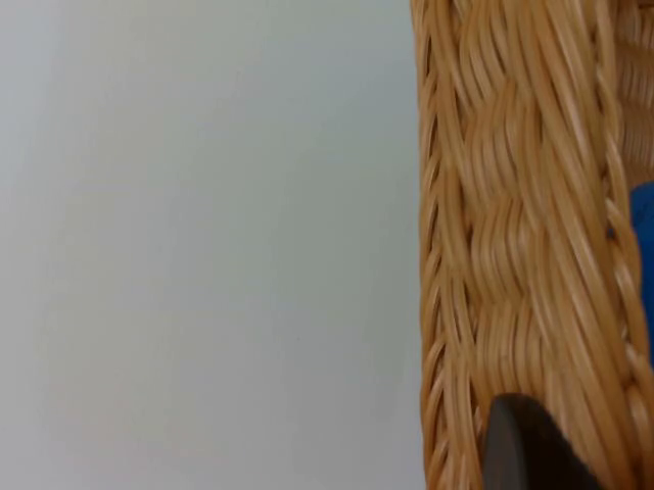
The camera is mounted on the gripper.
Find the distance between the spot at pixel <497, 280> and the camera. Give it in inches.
~4.7 in
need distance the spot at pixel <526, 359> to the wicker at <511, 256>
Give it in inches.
~0.8 in
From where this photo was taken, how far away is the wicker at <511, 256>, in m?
~0.117 m
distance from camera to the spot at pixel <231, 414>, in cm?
~25.2 cm
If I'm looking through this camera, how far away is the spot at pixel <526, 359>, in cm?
~11.0 cm
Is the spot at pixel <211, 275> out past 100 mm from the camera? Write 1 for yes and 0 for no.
1
